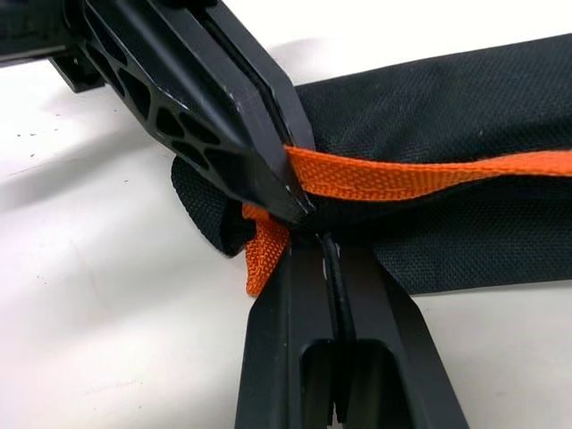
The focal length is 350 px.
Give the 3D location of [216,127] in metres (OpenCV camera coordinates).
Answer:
(-0.014, -0.017, 0.073)

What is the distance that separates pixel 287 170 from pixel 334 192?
0.012 meters

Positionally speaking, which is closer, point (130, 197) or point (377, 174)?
point (377, 174)

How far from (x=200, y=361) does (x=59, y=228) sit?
0.209 ft

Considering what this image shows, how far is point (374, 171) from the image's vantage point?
7.6cm

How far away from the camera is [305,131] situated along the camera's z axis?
0.084 m

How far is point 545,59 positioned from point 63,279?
141mm

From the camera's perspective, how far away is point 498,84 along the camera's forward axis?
0.288ft

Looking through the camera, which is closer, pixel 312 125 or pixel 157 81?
pixel 157 81

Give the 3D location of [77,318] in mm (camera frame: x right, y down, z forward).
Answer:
(-58, 29, 96)

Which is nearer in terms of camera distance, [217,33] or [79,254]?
[217,33]

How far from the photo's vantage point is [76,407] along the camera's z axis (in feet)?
0.277

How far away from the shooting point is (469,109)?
88mm

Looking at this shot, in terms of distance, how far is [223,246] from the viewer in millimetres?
101

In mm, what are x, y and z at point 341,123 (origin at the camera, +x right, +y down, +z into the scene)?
(15, -24, 97)

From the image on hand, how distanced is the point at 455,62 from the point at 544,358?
0.081 m

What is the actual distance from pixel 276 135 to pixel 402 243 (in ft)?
0.141

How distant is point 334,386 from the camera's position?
0.063m

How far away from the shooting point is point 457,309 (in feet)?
0.294

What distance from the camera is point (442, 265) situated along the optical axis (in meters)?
0.090

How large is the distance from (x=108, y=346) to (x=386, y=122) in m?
0.094
